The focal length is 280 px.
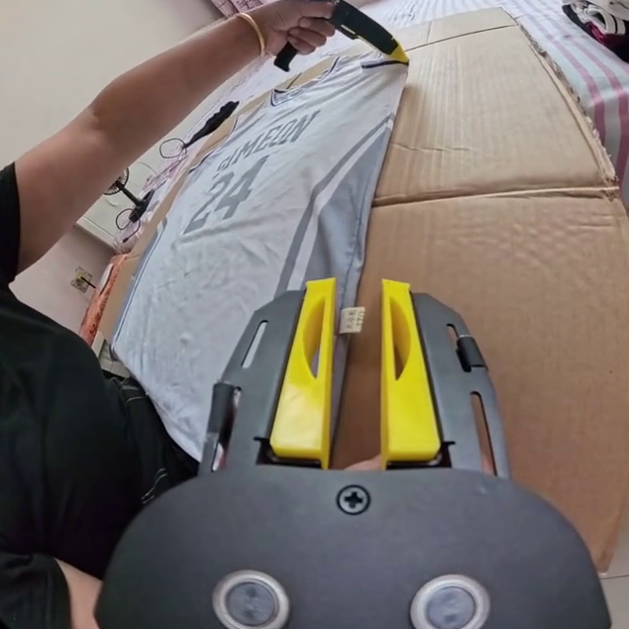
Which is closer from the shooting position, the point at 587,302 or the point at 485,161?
the point at 587,302

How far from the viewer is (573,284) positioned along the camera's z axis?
11.7cm

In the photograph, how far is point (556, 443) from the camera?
0.334 ft

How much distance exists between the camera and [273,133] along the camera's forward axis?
1.593 ft

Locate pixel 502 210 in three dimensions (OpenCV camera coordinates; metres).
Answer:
(0.132, -0.072, 0.158)

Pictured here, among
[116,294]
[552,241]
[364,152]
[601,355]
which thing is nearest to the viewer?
[601,355]

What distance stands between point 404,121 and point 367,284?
0.722 ft

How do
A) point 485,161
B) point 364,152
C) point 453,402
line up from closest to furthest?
point 453,402, point 485,161, point 364,152

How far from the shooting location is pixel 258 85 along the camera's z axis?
1.10 meters

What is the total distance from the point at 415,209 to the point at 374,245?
45mm

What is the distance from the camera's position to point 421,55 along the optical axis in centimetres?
33.1

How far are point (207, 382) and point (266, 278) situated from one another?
0.12 meters

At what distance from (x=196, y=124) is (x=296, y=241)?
169.7 centimetres

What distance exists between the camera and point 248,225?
1.159ft

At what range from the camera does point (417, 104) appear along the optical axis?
268mm

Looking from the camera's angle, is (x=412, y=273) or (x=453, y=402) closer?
(x=453, y=402)

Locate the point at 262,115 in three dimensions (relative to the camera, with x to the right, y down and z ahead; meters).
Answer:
(-0.152, -0.512, 0.612)

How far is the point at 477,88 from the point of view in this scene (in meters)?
0.22

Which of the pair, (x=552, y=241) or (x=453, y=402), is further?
(x=552, y=241)

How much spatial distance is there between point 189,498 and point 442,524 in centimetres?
4.9

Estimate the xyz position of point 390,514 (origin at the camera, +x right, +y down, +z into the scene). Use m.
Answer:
(0.013, 0.038, 0.043)

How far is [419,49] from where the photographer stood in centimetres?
35.3

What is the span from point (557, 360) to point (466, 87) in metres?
0.33
